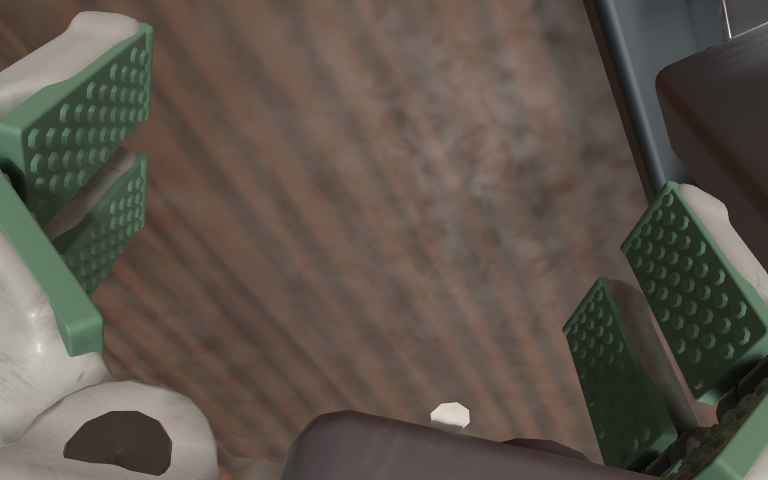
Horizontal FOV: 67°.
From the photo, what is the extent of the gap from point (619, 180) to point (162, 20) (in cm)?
37.4

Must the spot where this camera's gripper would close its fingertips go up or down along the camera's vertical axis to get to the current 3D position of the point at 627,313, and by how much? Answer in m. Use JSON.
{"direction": "down", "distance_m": 0.026}

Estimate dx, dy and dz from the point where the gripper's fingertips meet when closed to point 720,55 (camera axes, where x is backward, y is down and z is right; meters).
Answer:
(-0.109, -0.069, 0.141)

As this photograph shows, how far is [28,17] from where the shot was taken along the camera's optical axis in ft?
1.363

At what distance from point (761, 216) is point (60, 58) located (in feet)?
0.637

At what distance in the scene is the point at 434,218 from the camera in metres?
0.506

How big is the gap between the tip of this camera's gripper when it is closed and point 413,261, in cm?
40.2

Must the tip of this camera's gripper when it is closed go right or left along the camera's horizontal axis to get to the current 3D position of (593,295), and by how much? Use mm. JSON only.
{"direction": "right", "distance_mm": 51}

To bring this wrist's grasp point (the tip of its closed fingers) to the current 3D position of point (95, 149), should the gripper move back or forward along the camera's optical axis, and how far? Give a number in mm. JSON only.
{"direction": "back", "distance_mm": 35}

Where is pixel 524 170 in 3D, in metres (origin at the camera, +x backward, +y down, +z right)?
(-0.472, -0.057, 0.115)

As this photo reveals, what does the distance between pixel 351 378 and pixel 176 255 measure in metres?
0.234

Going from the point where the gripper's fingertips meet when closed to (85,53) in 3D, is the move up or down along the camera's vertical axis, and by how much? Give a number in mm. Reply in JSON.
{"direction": "up", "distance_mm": 22}

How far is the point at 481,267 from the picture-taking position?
53.7 centimetres

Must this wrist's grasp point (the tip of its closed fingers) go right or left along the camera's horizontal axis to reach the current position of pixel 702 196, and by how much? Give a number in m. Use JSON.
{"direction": "right", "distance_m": 0.066}

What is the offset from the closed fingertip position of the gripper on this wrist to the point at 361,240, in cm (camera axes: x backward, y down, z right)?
(-38.9, 1.0, -2.2)

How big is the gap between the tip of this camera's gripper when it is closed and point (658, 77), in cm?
18.6

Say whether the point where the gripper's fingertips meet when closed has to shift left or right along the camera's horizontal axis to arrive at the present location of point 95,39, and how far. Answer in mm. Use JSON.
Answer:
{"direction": "left", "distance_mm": 52}

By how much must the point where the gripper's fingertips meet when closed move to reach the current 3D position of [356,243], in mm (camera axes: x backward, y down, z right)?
(-391, 12, -27)

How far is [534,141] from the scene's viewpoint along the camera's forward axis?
0.456 m

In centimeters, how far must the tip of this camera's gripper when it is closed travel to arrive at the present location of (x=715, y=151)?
14.1
